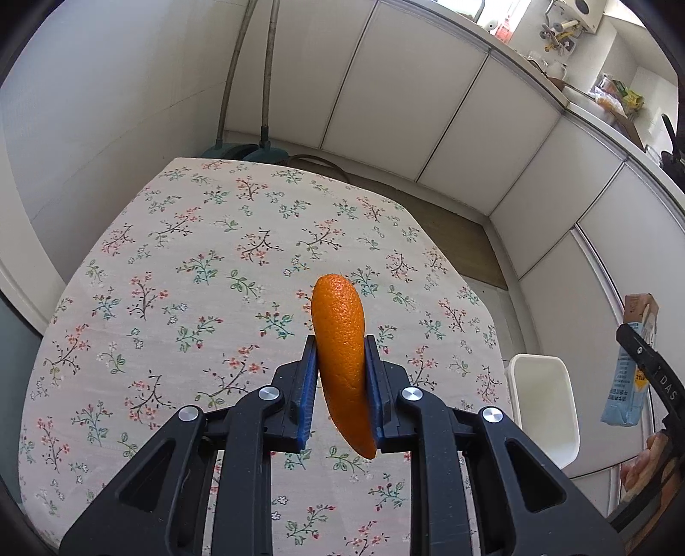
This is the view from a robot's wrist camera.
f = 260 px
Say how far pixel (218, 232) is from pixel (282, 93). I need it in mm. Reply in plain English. The distance of pixel (218, 232) from pixel (282, 93) is about 717 millimeters.
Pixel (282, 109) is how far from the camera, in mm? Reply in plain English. Measured from the camera, pixel (282, 109) is 775 millimeters away.
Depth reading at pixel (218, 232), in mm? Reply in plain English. Relative to the camera, pixel (218, 232) sits at a depth of 307 millimeters.
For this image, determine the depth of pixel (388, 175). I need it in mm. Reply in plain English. From the lens, pixel (388, 175) is about 997 millimeters away.
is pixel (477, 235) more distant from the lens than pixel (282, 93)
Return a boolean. true
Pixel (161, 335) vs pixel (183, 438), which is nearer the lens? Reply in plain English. Between pixel (161, 335) and pixel (183, 438), the lens is nearest to pixel (183, 438).
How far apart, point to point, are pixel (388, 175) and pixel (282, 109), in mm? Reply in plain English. The Euclidean distance from pixel (388, 175) to pixel (282, 109) measures 488 millimeters.
